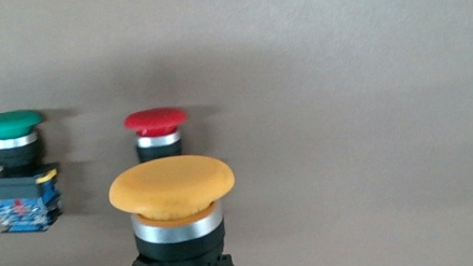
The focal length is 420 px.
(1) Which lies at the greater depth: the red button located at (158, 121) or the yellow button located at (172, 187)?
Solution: The red button.
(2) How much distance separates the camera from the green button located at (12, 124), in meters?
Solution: 0.257 meters.
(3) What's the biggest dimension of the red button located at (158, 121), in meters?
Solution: 0.036 meters.
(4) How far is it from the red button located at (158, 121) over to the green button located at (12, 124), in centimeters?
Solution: 9.2 centimeters.
